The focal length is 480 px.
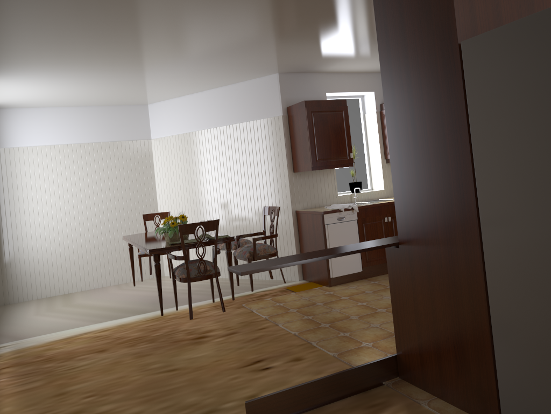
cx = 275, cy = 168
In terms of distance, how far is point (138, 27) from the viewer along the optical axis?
356 cm

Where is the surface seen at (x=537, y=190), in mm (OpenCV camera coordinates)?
(1032, 85, 1872)

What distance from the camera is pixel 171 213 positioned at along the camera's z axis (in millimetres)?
6628

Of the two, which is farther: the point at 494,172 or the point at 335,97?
the point at 335,97

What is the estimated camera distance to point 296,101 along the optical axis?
18.7 feet

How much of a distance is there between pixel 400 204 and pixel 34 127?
5.27 m

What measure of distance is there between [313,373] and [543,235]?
169 centimetres

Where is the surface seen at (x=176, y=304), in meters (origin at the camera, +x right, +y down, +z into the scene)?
(-0.84, 1.15, 4.01)

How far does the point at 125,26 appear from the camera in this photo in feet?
11.5

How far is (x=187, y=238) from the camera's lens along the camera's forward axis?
432 cm

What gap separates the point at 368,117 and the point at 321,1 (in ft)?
10.2

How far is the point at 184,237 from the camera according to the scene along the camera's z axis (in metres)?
4.19

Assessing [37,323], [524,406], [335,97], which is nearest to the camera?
[524,406]

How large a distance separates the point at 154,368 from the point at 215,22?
255 cm

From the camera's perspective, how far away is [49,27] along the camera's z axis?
337cm

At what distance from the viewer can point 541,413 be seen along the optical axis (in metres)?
1.94

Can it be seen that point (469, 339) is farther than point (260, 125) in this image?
No

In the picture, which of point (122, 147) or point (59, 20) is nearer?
point (59, 20)

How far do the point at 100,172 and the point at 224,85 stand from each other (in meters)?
2.10

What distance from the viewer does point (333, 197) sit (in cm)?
584

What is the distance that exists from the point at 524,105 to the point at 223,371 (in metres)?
2.42

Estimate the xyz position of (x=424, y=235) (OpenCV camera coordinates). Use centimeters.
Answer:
(77, 35, 246)

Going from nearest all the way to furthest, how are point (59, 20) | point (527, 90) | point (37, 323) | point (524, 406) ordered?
point (527, 90) < point (524, 406) < point (59, 20) < point (37, 323)
